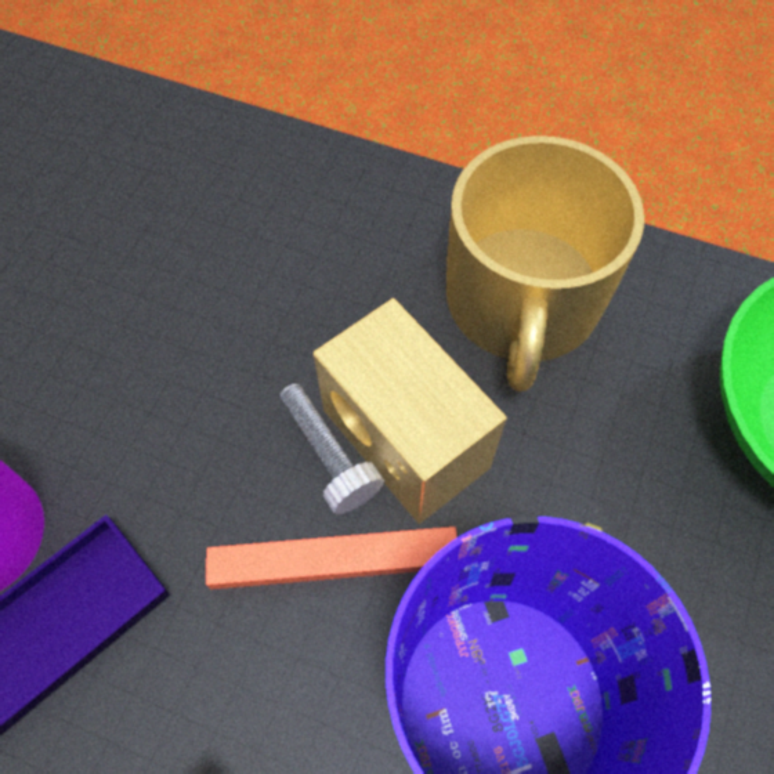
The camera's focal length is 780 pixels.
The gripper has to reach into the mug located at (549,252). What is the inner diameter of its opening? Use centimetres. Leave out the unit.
7
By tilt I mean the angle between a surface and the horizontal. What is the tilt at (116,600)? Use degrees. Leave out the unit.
0
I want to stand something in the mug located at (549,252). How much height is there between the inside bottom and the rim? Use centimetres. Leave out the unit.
6
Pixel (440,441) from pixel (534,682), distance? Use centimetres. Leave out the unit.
10
